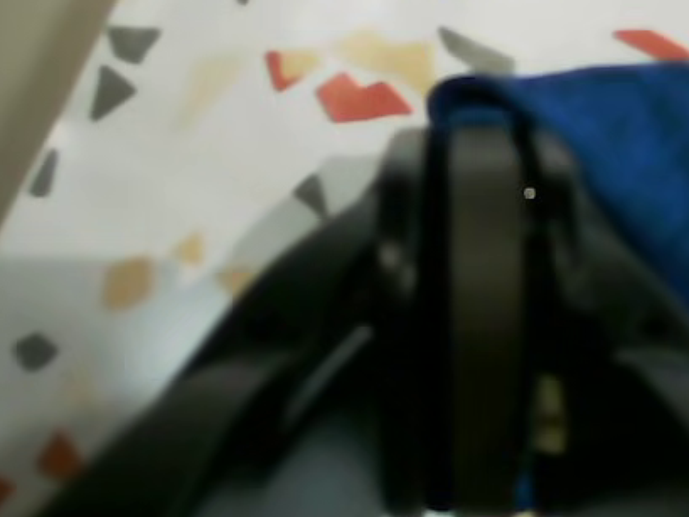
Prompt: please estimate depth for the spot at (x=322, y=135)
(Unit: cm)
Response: 17.3 cm

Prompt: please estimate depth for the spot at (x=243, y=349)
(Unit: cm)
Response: 8.7 cm

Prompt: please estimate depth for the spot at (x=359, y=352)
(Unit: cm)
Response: 9.1 cm

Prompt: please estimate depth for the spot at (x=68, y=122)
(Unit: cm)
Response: 17.4 cm

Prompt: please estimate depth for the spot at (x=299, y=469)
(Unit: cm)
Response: 8.3 cm

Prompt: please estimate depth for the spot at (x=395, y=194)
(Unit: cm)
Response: 10.8 cm

